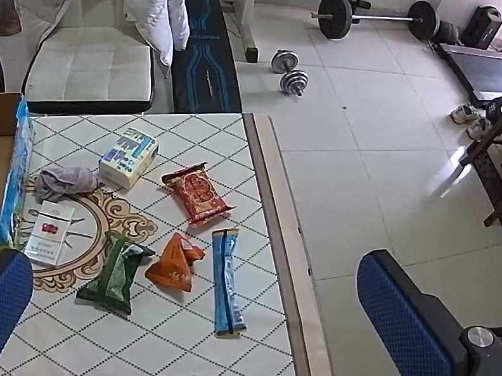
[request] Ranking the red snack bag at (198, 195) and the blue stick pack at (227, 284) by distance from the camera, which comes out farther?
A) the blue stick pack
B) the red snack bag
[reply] B)
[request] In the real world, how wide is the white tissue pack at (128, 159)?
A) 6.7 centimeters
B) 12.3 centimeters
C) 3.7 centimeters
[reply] A)
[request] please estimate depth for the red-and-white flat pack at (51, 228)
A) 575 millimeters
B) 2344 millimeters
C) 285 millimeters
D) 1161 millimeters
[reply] A)
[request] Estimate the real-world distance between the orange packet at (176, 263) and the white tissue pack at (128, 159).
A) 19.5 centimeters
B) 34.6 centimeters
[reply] A)
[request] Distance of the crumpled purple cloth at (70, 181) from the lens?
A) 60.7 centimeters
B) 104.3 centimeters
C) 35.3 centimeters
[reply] A)
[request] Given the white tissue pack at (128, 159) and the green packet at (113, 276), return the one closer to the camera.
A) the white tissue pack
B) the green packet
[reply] B)
